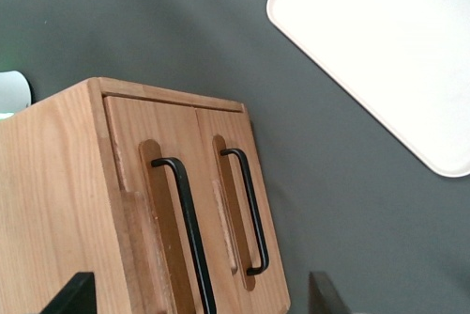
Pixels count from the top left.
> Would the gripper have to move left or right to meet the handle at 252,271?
Right
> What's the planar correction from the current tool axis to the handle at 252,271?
4.9 cm to the right, 13.9 cm down
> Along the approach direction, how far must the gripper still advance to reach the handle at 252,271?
30.0 cm
